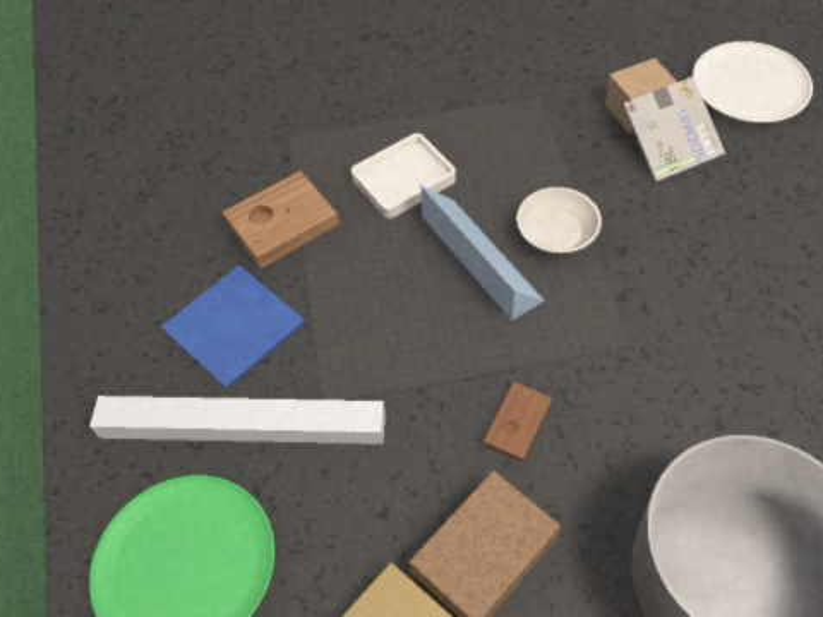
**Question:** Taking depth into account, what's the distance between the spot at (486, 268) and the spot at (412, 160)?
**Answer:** 188 millimetres

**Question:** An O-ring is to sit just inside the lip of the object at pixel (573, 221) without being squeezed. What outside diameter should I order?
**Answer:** 77 millimetres

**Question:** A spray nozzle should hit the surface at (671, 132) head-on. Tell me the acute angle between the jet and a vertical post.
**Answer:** 31°

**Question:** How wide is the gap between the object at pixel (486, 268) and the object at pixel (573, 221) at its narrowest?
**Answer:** 28 millimetres

